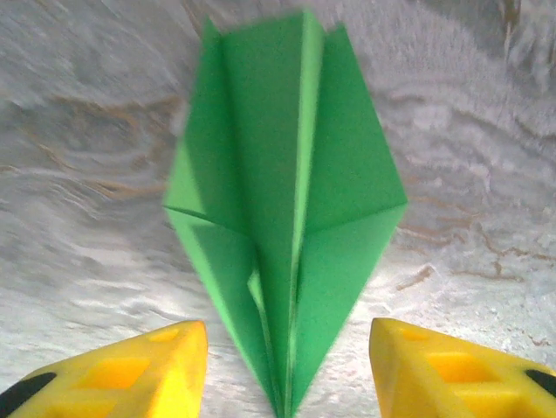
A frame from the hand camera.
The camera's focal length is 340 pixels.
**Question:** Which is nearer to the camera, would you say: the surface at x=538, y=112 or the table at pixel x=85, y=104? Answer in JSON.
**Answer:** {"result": "table at pixel x=85, y=104"}

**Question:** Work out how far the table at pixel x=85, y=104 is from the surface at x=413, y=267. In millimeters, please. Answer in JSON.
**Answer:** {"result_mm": 192}

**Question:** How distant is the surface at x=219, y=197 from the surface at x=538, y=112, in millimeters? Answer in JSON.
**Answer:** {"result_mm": 198}

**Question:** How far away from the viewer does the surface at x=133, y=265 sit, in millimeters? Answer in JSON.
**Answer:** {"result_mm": 171}

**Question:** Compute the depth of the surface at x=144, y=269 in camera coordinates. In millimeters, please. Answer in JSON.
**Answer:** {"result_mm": 171}

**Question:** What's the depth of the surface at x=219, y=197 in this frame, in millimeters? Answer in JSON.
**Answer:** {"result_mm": 156}

